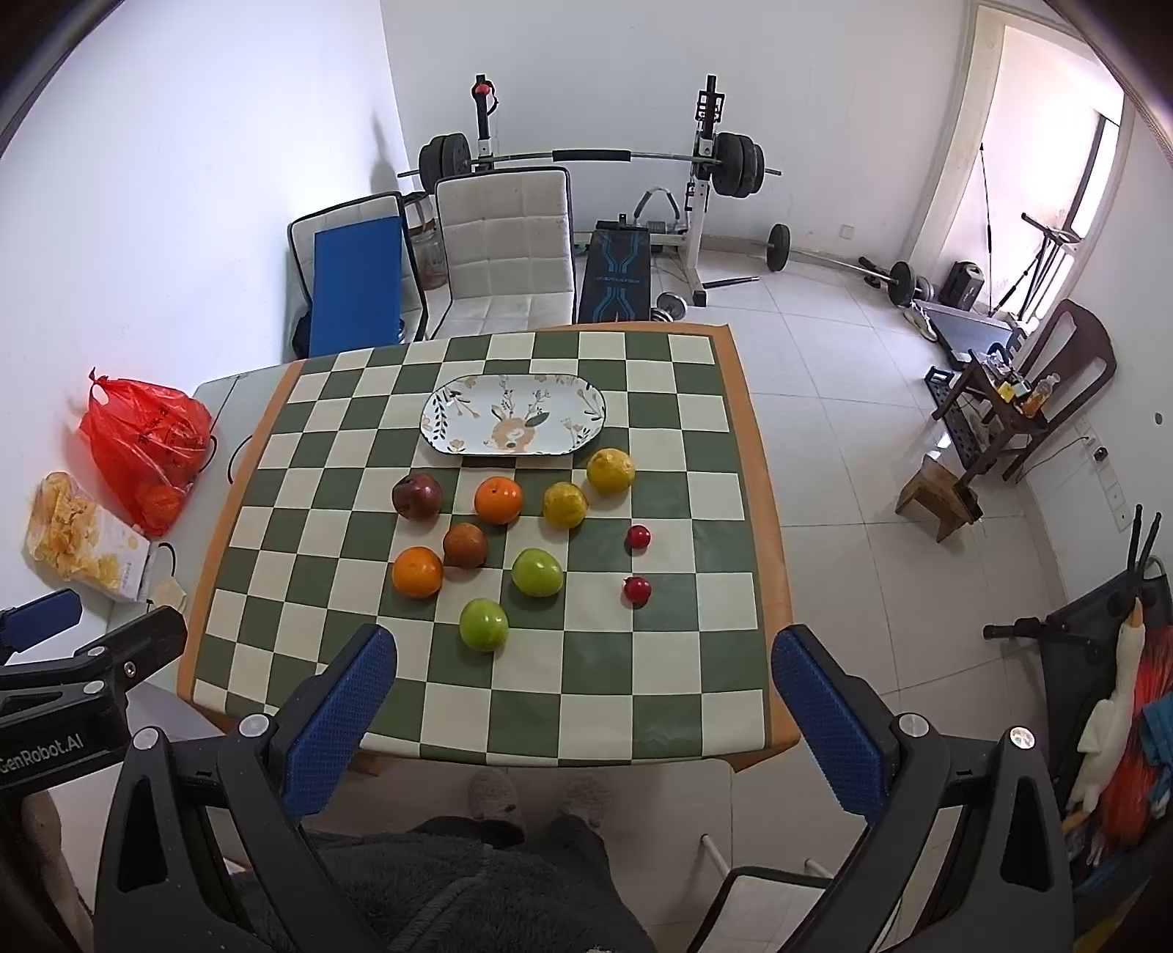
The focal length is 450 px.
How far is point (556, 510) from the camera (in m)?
0.546
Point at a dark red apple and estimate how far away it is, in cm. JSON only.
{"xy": [417, 498], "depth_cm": 54.6}
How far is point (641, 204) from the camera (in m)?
1.947
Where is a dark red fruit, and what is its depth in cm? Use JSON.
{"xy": [637, 587], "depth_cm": 51.7}
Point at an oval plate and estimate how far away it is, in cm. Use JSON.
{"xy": [482, 415], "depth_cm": 67.3}
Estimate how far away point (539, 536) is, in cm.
57.6
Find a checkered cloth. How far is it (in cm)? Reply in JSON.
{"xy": [592, 679], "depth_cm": 48.4}
